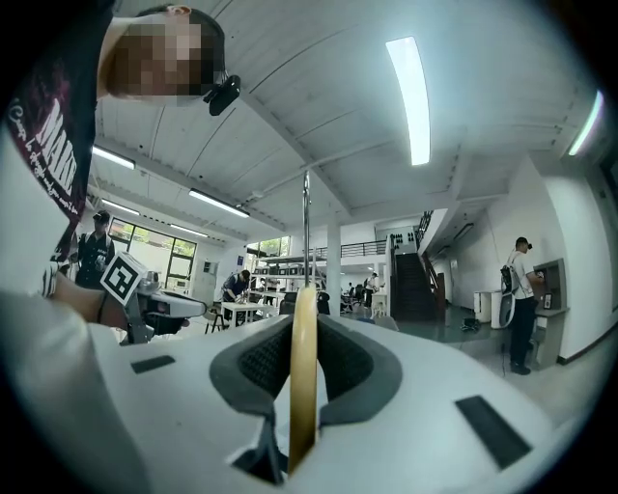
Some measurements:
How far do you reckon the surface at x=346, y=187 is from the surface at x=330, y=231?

about 3.5 feet

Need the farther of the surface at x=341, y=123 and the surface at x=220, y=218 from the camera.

the surface at x=220, y=218

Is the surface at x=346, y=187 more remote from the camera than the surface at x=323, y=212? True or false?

false

